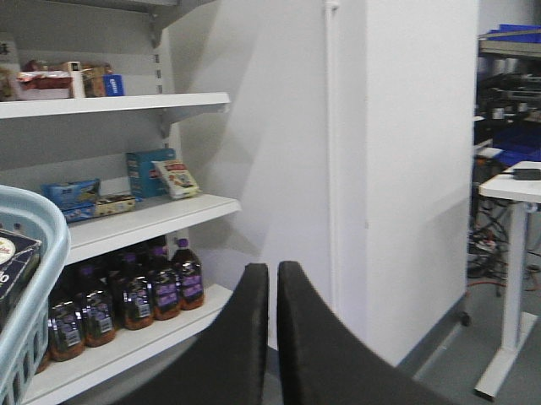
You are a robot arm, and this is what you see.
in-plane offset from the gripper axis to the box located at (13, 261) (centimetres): left 15.3 / down 6.2
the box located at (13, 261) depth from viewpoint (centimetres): 25.5
